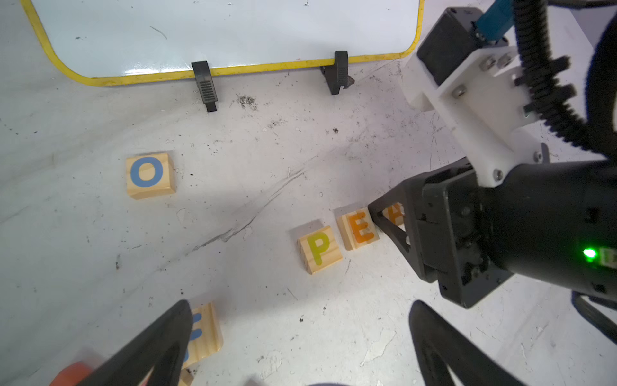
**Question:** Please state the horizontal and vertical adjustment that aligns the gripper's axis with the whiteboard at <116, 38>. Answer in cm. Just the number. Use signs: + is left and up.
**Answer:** 14.8, 11.2

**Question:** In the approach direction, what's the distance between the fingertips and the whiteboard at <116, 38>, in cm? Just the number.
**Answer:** 14.2

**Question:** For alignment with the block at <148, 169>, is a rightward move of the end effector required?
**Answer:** no

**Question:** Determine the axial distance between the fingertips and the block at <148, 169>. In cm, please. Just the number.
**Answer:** 9.9

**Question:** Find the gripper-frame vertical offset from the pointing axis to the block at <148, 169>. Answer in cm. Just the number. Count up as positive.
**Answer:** 2.4

